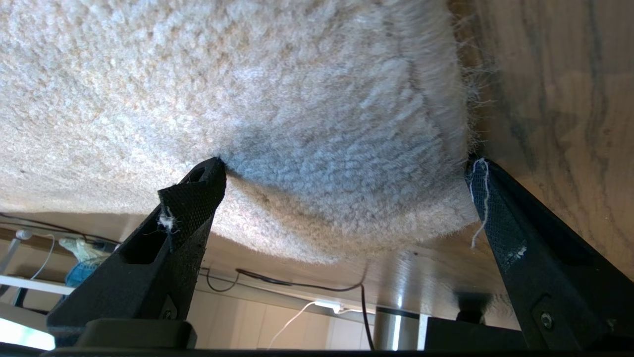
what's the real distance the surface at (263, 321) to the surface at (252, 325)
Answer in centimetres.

About 10 cm

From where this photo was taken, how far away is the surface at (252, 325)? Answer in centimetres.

About 252 cm

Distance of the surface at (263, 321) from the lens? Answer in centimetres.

About 258 cm

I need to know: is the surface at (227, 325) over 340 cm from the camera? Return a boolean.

False

